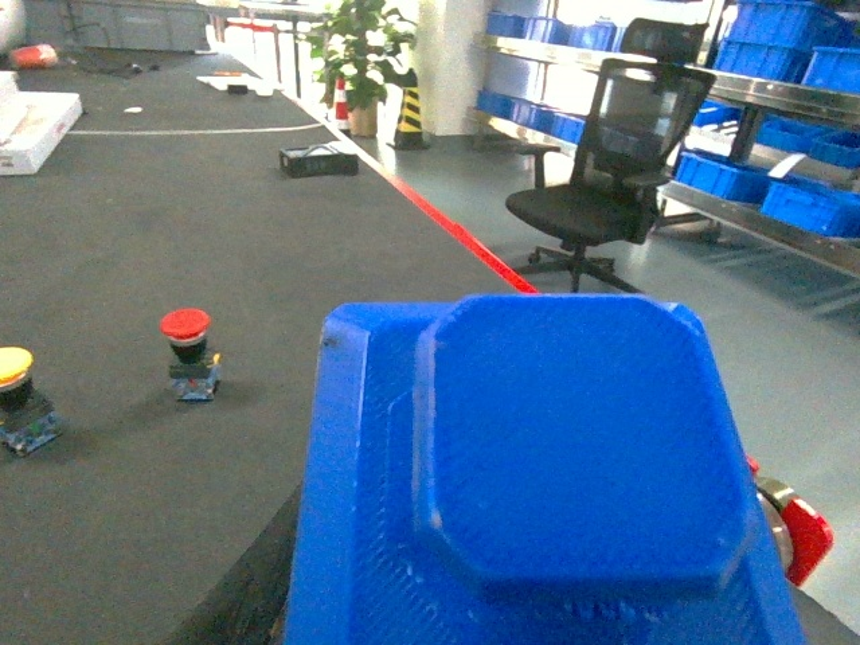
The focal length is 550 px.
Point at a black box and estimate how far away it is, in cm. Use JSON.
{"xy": [319, 160], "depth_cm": 107.7}
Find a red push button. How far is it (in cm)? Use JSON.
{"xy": [190, 352], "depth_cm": 46.3}
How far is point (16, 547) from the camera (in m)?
0.356
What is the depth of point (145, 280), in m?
0.682
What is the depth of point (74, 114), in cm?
129.7
